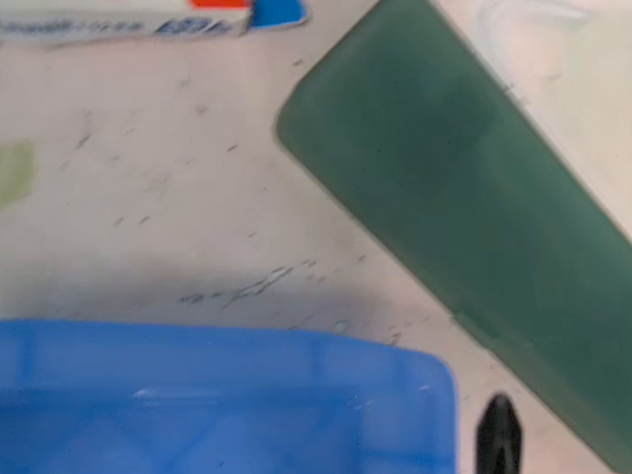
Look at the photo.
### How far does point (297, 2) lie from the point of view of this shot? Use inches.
Roughly 9.2in

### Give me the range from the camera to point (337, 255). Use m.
Roughly 0.219m

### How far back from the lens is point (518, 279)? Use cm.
Roughly 21.0cm

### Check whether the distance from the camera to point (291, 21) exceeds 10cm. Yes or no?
Yes

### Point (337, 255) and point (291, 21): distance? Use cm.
Roughly 7.9cm

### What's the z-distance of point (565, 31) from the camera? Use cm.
Roughly 27.0cm

